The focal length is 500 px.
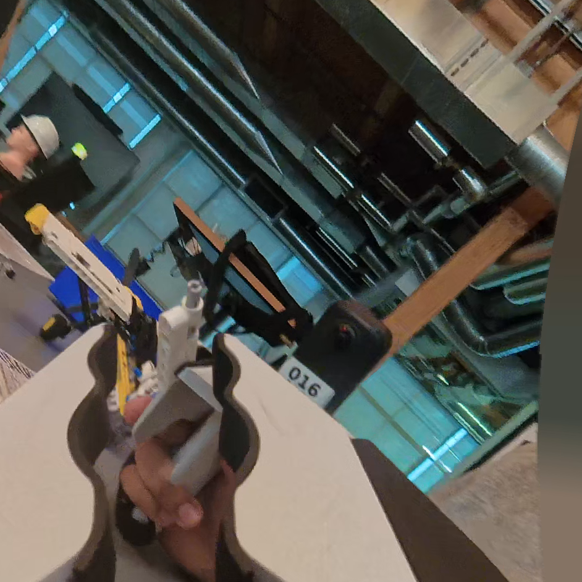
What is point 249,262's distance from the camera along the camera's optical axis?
2026mm

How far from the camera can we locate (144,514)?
0.269m

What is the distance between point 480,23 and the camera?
11.908ft

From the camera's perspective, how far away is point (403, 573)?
6.8 centimetres

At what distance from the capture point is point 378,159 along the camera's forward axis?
4.981m

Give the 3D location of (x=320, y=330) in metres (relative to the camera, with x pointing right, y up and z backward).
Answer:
(0.015, -0.029, -0.335)

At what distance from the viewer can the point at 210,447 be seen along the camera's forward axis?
23.5 cm

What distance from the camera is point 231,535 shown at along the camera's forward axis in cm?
7.0

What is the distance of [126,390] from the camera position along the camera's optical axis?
15.70 inches

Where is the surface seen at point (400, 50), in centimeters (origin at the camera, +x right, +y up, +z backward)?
(49.1, 117.6, -304.0)

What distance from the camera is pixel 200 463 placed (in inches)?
9.75
